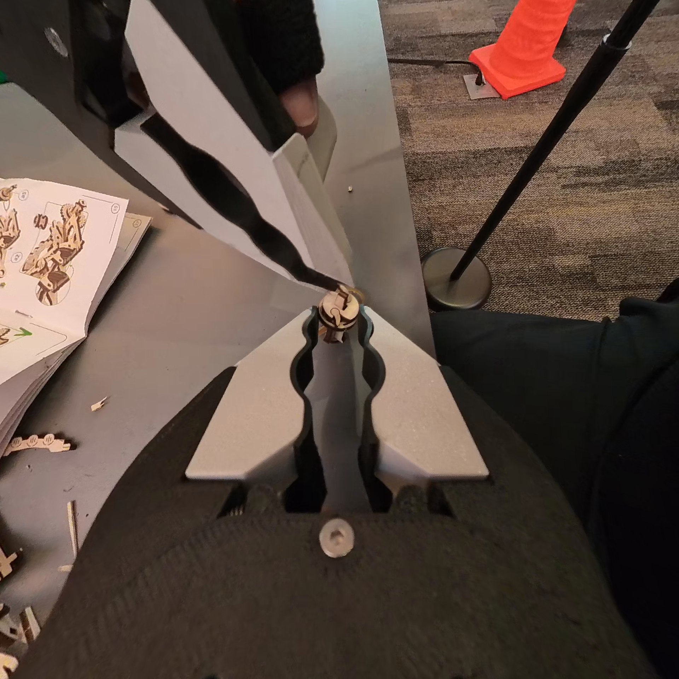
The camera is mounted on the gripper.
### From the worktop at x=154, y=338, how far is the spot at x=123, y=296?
approximately 1.5 in

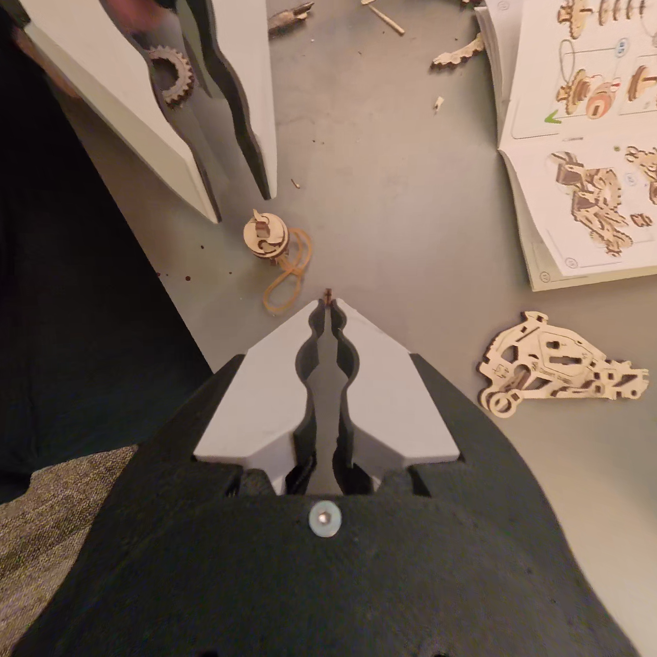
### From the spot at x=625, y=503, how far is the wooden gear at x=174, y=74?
approximately 14.0 in

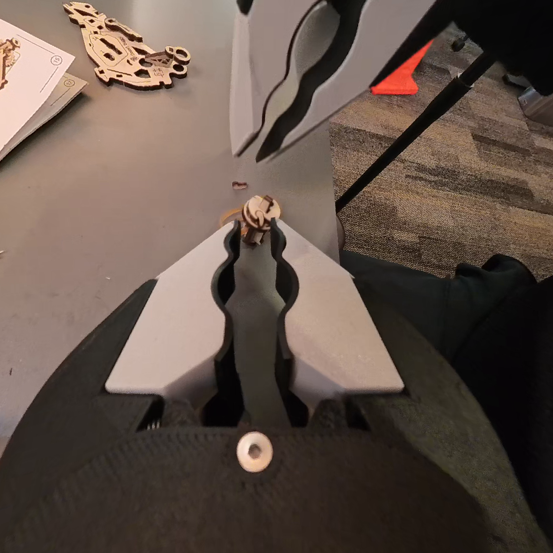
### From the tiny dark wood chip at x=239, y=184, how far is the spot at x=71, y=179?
approximately 3.9 in

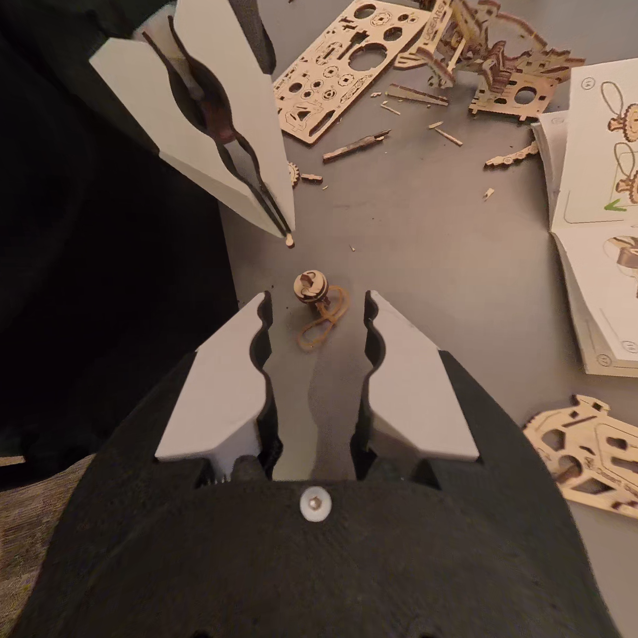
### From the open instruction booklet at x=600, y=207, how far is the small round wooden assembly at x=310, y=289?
approximately 6.9 in

